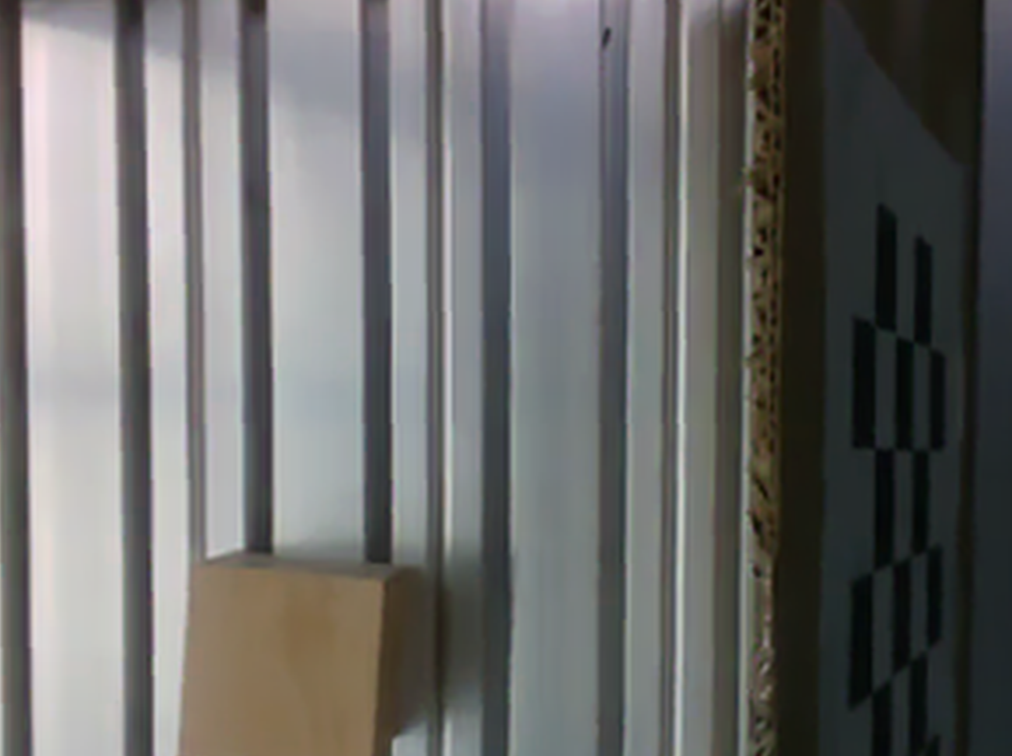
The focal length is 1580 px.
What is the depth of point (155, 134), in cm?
52.6
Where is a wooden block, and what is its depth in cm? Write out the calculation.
Pixel: (288, 624)
Edges: (188, 654), (390, 672)
Apparent size = √((390 - 188)² + (672 - 654)²) = 203 px
Actual size ≈ 6.1 cm
Distance = focal length × actual size / apparent size = 1580 × 6.1 / 203 = 47.5 cm
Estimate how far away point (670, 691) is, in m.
0.544
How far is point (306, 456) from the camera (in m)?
0.534
